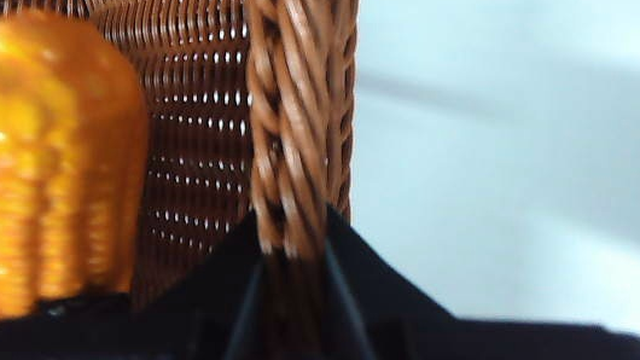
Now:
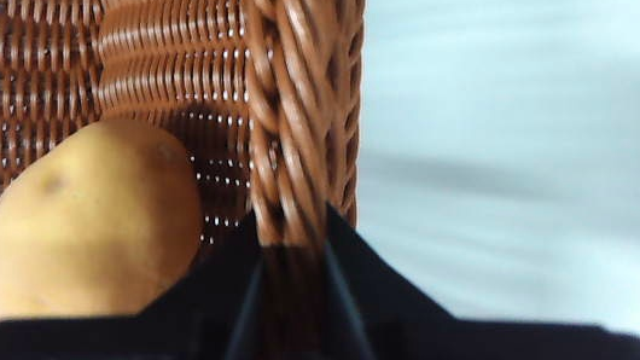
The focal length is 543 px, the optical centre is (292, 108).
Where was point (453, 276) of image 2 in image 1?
[619, 120]
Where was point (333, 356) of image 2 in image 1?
on the gripper
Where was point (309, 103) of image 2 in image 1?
moved
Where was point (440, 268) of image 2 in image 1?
[602, 112]
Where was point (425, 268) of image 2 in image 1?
[581, 111]
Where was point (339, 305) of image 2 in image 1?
on the gripper
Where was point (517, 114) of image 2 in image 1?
out of view
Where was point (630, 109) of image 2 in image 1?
out of view
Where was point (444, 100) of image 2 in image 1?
out of view
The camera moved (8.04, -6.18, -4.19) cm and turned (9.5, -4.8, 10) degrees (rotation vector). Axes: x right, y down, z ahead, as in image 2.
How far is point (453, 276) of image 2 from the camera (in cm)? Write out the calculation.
Match in image 1: (619, 120)
Lens distortion: small
Without the rotation = (619, 120) rotated by (-9.5, 4.8, -10) degrees = (693, 149)
Shift in x = 693 - 453 = 240 px
Pixels from centre = 693 - 292 = 401 px
Depth = (focal length * move right - pixels from centre * move ahead) / shift = (543 * 8.04 - 401 * (-4.19)) / 240 = (4365.72 - (-1680.19)) / 240 = 6045.91 / 240 = 25.2 cm
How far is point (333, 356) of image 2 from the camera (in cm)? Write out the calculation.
Match in image 1: it moves with the camera, so can't triangulate
Depth by eye ~ 9.7 cm
